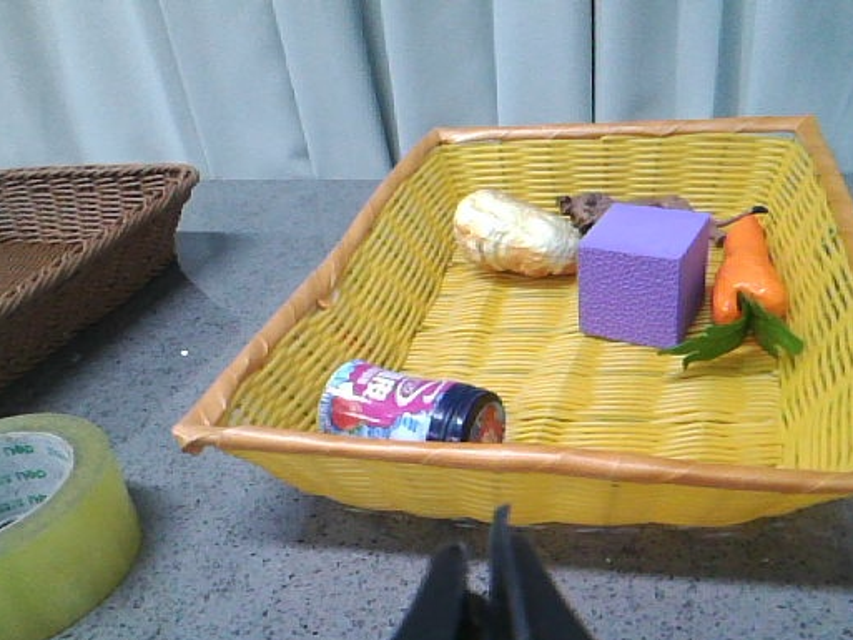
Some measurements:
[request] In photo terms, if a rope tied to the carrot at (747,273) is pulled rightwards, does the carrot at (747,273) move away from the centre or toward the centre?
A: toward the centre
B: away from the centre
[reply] B: away from the centre
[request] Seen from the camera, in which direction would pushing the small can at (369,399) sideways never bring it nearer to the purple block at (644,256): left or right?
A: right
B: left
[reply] B: left
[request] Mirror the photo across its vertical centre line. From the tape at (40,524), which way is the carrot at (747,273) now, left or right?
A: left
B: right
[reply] A: left
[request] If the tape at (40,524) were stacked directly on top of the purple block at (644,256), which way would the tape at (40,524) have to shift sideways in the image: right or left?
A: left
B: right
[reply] B: right
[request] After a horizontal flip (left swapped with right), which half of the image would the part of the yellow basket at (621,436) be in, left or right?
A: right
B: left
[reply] B: left
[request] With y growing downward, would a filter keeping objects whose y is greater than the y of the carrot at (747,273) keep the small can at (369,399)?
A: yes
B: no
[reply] A: yes
